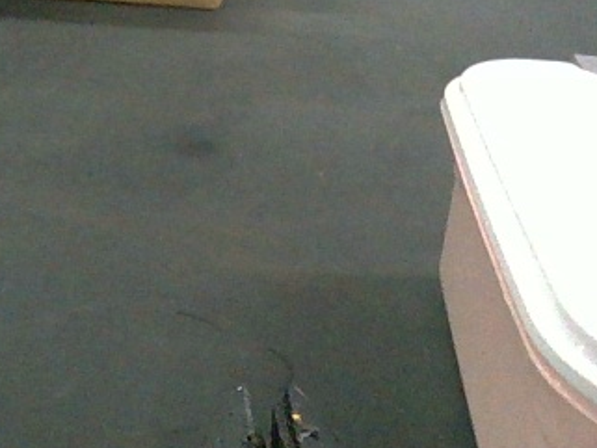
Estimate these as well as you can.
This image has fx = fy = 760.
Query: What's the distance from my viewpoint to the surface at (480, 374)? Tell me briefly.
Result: 40.6cm, roughly.
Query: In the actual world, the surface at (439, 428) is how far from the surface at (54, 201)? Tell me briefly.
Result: I get 36.9cm.
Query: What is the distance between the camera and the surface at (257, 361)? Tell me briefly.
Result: I'd estimate 47.0cm.
